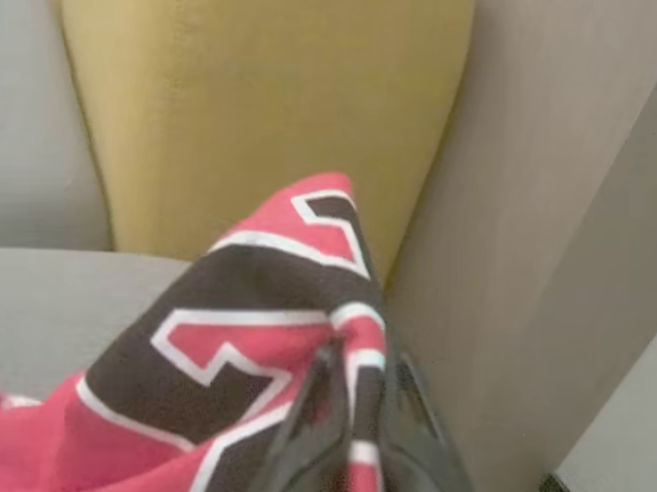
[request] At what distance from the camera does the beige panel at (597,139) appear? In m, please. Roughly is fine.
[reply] The beige panel at (597,139) sits about 0.44 m away.
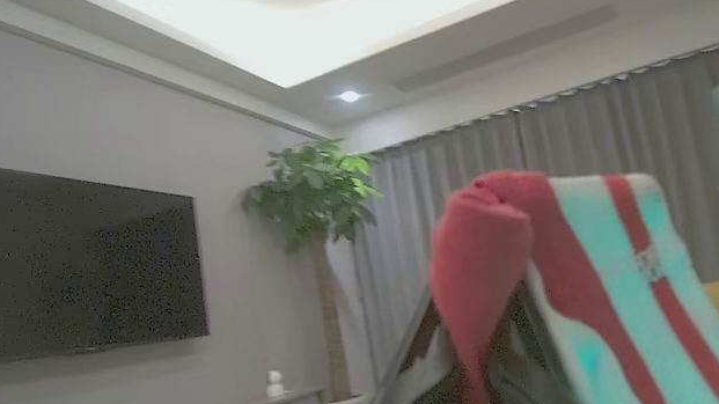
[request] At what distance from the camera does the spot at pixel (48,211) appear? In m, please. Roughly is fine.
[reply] The spot at pixel (48,211) sits about 2.50 m away.
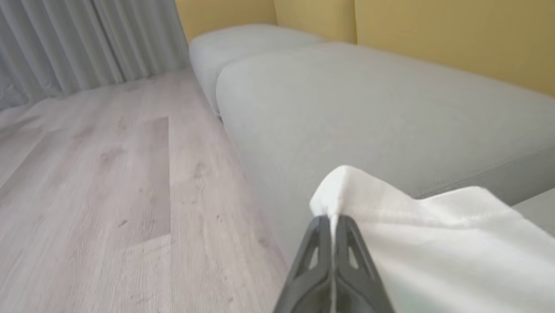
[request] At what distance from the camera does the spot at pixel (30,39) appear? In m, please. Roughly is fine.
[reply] The spot at pixel (30,39) sits about 3.01 m away.
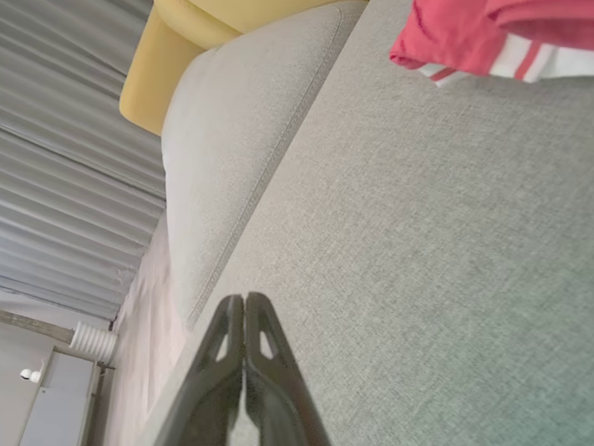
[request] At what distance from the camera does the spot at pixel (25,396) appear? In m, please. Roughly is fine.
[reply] The spot at pixel (25,396) sits about 2.58 m away.
